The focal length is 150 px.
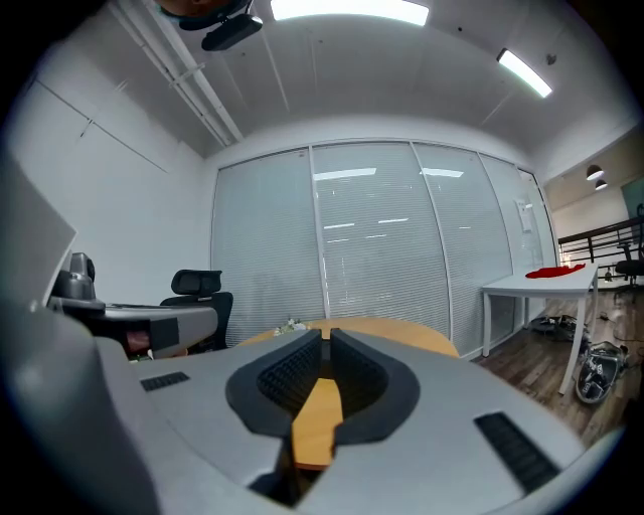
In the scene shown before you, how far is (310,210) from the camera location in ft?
4.04

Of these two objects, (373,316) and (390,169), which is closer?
(373,316)

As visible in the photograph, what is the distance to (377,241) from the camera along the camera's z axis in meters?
1.16

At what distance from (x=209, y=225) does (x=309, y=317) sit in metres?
1.25

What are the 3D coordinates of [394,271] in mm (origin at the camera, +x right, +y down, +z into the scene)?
(534, 111, 1127)

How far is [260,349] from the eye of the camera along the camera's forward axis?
72 mm

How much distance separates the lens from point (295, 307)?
1134 mm

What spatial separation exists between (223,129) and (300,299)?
2.05 metres

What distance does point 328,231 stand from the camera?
119.7 cm

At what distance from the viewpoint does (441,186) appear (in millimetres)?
1208

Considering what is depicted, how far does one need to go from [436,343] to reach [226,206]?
5.883 feet

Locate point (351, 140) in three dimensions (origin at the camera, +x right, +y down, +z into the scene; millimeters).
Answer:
(252, -1162, 1292)

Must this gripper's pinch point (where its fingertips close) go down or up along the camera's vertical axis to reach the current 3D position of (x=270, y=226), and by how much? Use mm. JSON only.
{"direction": "up", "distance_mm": 307}

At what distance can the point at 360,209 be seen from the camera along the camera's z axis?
1.21 metres

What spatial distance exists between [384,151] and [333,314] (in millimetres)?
1580

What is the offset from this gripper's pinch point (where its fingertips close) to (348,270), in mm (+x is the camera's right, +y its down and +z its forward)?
(177, 48, 1043)

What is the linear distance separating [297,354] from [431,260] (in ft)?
4.50

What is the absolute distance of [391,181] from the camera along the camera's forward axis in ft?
4.04

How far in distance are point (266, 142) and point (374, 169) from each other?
3.872ft

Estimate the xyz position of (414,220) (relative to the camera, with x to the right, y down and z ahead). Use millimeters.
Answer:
(744, -307, 1174)

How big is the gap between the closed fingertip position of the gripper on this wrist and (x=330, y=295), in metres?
1.05

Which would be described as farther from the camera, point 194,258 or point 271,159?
point 271,159

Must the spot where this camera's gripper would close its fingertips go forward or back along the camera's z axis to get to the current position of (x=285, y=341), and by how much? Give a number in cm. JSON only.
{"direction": "back", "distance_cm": 2.1}

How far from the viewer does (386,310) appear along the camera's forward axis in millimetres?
1090

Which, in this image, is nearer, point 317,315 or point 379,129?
point 317,315
